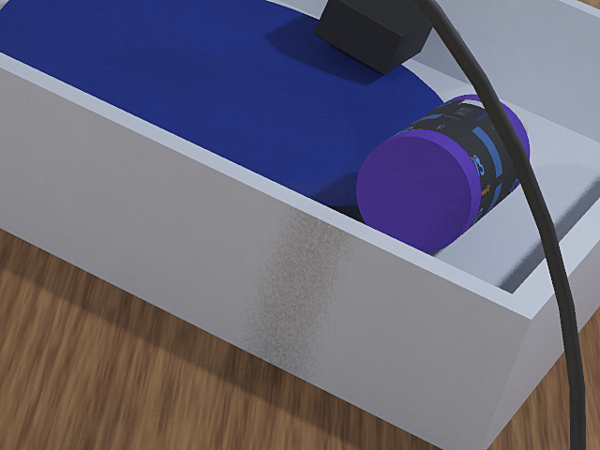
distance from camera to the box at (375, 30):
1127mm
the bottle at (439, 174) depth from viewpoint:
922mm
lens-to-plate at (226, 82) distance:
1113mm
